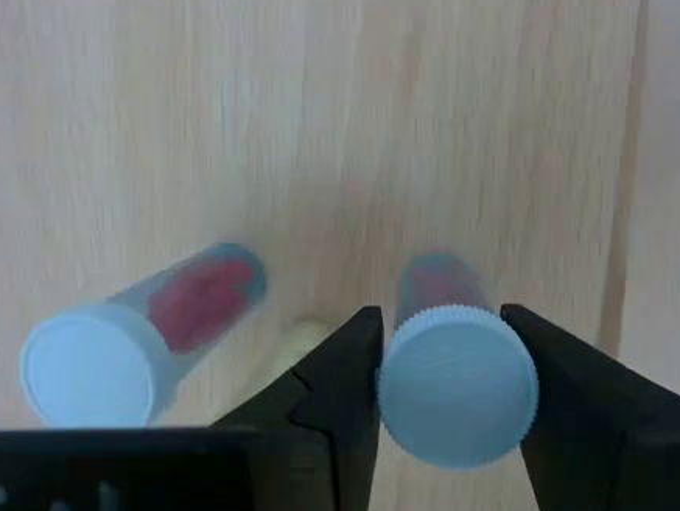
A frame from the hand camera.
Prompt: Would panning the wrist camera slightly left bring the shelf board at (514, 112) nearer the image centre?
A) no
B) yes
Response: A

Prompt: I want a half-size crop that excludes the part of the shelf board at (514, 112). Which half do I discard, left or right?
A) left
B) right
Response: B

